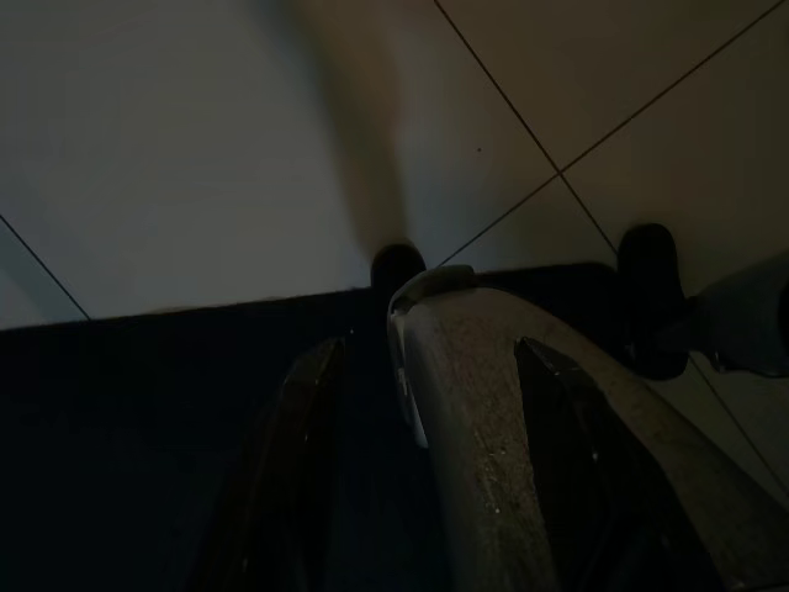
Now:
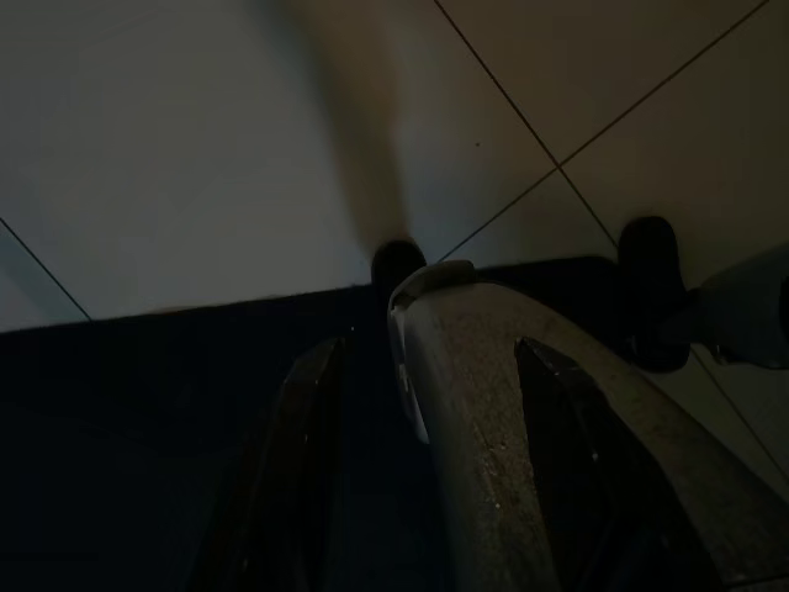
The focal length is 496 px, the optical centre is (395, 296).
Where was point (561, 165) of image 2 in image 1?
[562, 172]
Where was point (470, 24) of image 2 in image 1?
[473, 30]
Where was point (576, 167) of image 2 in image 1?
[577, 173]
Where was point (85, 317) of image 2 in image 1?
[84, 317]
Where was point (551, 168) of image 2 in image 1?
[552, 174]
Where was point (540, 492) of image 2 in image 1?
[540, 500]
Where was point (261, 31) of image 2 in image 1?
[265, 34]
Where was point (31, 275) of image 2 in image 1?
[31, 274]
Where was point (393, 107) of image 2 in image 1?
[396, 112]
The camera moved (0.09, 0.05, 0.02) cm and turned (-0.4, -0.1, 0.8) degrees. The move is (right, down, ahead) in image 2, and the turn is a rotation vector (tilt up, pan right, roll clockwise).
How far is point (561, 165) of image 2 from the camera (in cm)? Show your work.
Match in image 1: (562, 172)
Lens distortion: small
With the camera's turn undone = (562, 172) rotated by (0.4, 0.1, -0.8) degrees = (561, 166)
Disparity in y = 166 − 165 = 1 px, too small to triangulate
Depth ≈ 57.2 cm
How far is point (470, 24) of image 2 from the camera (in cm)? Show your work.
Match in image 1: (473, 30)
Lens distortion: small
With the camera's turn undone = (473, 30) rotated by (0.4, 0.1, -0.8) degrees = (470, 24)
Disparity in x = 470 − 470 = 0 px, too small to triangulate
Depth ≈ 53.4 cm
